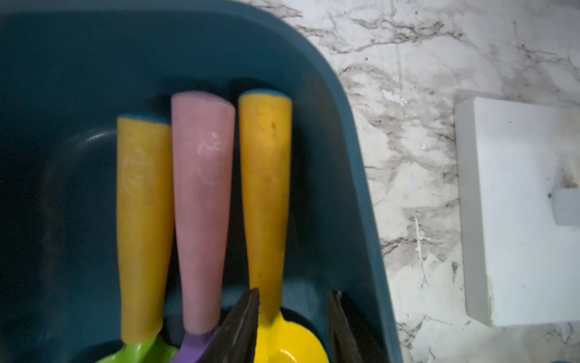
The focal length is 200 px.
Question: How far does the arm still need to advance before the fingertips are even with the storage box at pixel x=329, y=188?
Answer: 0.019 m.

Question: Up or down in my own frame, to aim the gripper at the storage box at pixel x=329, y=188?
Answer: Up.

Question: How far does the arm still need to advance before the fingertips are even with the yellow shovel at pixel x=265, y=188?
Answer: 0.024 m.

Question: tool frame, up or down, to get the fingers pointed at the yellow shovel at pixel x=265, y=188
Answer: Up.

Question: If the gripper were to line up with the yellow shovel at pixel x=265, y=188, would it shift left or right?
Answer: Left.

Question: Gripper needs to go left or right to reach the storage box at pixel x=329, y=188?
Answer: Right.

